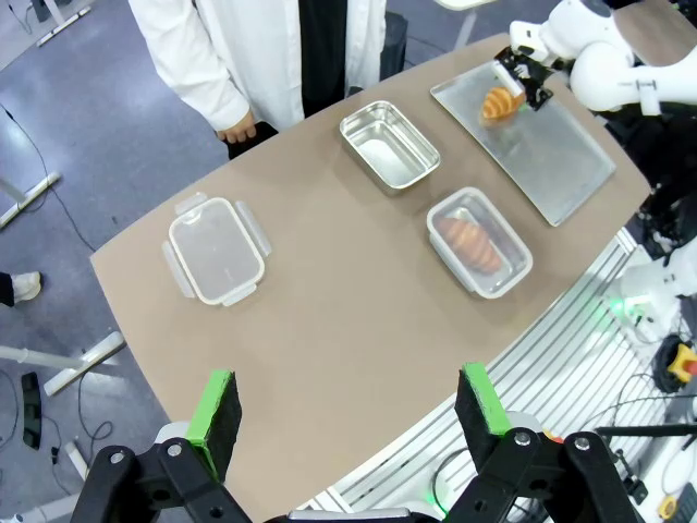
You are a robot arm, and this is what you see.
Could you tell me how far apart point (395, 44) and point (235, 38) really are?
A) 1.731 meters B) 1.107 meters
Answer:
B
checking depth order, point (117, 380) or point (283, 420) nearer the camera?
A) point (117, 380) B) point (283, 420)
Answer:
B
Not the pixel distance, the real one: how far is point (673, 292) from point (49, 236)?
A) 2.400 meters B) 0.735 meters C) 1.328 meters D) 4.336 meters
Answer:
A
